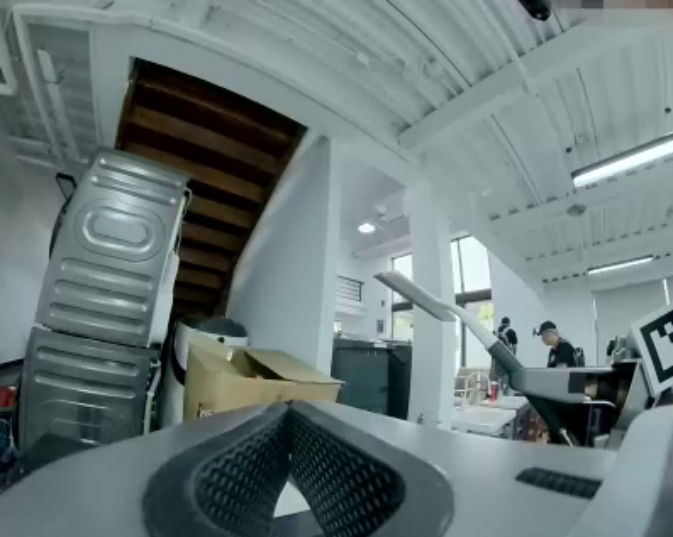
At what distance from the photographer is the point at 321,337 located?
130.5 centimetres

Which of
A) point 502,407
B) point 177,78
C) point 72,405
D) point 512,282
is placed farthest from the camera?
point 512,282

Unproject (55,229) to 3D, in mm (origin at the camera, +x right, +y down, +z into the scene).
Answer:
(-1121, -181, 651)

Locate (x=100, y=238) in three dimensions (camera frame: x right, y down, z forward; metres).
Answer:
(-0.920, -0.136, 0.746)

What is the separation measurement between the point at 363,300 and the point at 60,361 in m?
5.961

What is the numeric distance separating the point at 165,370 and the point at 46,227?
219.5 centimetres

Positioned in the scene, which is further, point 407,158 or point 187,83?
point 407,158

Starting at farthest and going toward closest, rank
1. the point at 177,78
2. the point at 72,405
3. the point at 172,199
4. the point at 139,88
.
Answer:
the point at 177,78 > the point at 139,88 > the point at 172,199 > the point at 72,405

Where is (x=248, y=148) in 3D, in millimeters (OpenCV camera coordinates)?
(-631, -919, 1750)

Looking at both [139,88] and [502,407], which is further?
[502,407]

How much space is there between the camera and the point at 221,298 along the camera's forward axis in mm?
2555

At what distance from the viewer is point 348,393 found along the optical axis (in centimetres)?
144.2

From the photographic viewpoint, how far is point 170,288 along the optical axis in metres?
1.004

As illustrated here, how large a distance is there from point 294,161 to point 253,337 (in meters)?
1.519

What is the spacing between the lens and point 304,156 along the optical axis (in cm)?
199.9

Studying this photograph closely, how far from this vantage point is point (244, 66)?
113.7cm

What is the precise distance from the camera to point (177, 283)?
2.319m

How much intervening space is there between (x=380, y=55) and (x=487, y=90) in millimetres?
721

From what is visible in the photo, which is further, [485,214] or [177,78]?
[485,214]

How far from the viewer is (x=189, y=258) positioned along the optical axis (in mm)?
2110

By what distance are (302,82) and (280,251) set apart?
3.797 ft

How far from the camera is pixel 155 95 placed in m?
1.194

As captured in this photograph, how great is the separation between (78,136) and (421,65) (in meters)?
2.712
